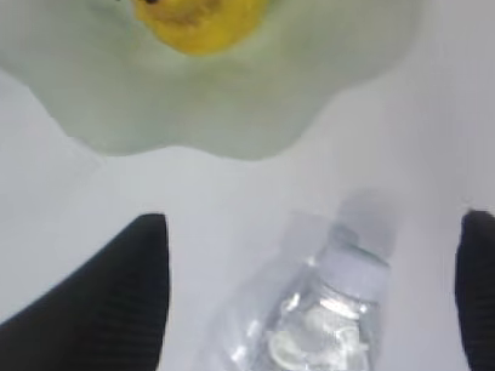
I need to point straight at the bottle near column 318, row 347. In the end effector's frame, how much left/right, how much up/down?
0.4 centimetres right and 12.6 centimetres down
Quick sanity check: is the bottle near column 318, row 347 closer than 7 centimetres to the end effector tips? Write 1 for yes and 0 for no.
0
